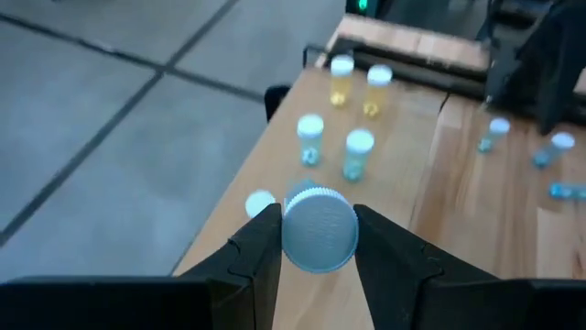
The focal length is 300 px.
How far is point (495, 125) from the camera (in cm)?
47.4
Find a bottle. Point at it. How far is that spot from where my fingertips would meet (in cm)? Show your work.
Where the fingertips would meet: pixel (322, 219), depth ≈ 11.0 cm
Bottle: pixel (379, 77), depth ≈ 33.3 cm
Ahead = object depth - fingertip depth = 33.3 - 11.0 = 22.3 cm
Right of the fingertips ≈ 8.5 cm
Down from the fingertips ≈ -12.0 cm
Total distance = √(ahead² + right² + down²) = √(22.3² + 8.5² + (-12.0)²) = 26.7 cm
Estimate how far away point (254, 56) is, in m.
1.942
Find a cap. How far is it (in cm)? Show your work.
Position in the image: (320, 219)
Edge pixels: (320, 187), (320, 272)
Apparent size = 272 - 187 = 85 px
Actual size ≈ 2.7 cm
Distance from the camera = focal length · actual size / apparent size = 300 · 2.7 / 85 = 9.5 cm
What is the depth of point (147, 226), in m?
1.335
